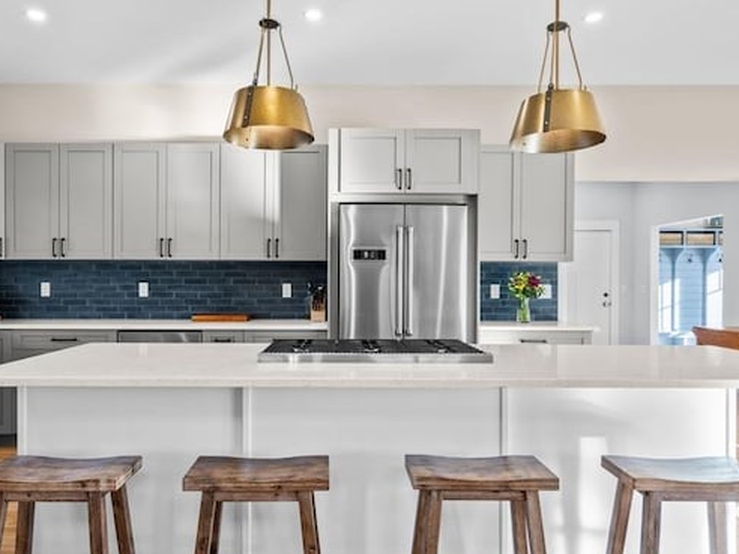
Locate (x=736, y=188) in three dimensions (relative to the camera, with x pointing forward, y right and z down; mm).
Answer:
(7009, 4019, -967)

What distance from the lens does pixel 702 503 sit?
2.31m

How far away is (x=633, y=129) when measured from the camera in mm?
5006

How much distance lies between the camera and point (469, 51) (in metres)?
4.28

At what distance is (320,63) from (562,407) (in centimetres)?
313

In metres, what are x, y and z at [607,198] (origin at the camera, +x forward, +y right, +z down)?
(8.47, 3.18, -1.04)

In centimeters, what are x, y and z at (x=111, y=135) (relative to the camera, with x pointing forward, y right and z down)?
(478, -202, -110)

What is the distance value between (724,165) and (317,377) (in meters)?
4.42

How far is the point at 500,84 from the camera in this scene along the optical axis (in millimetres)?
4939

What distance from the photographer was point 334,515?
2203 mm

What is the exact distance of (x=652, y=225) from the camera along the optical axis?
8.16 meters

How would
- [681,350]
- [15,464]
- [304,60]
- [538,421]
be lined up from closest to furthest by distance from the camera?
[15,464] → [538,421] → [681,350] → [304,60]

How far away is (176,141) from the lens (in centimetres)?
479

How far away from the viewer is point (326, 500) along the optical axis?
2.20 metres

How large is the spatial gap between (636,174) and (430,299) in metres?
2.12

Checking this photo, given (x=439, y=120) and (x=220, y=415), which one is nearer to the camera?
(x=220, y=415)

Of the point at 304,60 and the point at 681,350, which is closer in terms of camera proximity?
the point at 681,350

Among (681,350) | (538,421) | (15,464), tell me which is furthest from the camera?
(681,350)

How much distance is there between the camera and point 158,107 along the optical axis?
4813 millimetres

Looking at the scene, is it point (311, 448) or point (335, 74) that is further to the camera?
point (335, 74)

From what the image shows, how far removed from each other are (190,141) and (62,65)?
3.35ft

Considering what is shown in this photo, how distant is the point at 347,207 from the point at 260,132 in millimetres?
1590

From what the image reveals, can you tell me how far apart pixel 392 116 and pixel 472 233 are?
1188 millimetres
